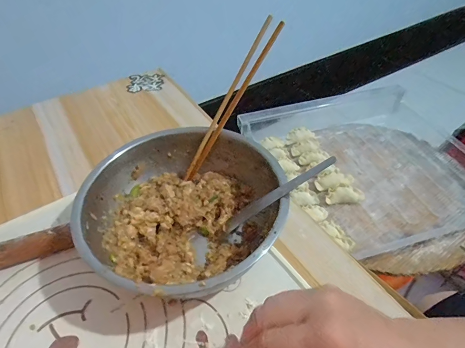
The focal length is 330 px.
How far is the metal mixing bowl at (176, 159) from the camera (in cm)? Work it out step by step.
Edge pixels: (70, 216), (288, 215)
Physical span ≈ 26.0 cm
Apparent span = √((288 - 70)² + (216 - 215)²) = 218 px
Depth = focal length × physical span / apparent span = 330 × 26.0 / 218 = 39.4 cm
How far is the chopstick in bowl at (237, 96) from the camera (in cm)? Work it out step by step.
Edge pixels: (283, 21), (189, 179)
Physical span ≈ 24.0 cm
Apparent span = √((283 - 189)² + (179 - 21)²) = 184 px
Depth = focal length × physical span / apparent span = 330 × 24.0 / 184 = 43.0 cm
